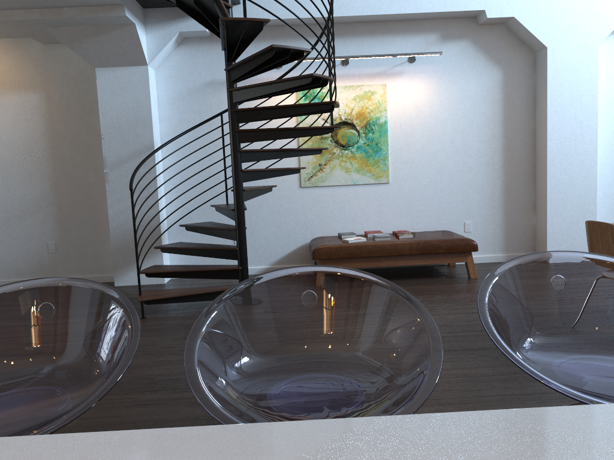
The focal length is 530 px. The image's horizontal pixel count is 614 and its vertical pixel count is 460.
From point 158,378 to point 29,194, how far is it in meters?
4.24

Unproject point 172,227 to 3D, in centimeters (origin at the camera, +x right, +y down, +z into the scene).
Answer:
(-167, -3, 658)

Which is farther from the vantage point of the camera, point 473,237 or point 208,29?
point 473,237

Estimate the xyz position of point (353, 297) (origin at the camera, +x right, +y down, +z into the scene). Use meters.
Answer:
(0.11, 0.16, 1.29)

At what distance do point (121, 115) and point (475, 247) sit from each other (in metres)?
4.25

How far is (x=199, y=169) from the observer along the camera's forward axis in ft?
21.4

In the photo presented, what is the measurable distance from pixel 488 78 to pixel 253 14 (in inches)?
115

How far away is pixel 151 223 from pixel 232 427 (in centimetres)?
572

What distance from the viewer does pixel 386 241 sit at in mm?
5809

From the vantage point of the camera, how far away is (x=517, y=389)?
2937 millimetres

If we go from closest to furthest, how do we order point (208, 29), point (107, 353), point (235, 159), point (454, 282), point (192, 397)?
1. point (107, 353)
2. point (192, 397)
3. point (208, 29)
4. point (235, 159)
5. point (454, 282)

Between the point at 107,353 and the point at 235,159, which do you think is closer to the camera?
the point at 107,353

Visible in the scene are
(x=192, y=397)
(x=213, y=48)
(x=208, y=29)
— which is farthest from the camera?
(x=213, y=48)

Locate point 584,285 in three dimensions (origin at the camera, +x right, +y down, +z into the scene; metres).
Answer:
(0.70, 0.14, 1.34)

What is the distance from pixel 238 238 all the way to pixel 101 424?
255 centimetres

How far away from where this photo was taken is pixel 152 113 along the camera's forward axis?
614 centimetres

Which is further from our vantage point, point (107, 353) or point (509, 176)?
point (509, 176)

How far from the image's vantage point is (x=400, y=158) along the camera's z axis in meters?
6.54

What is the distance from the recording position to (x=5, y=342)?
1283 mm

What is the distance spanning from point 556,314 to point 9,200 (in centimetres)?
673

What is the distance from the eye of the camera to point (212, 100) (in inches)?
253

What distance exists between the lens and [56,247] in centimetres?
658

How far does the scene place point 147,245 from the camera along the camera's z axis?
6.30m
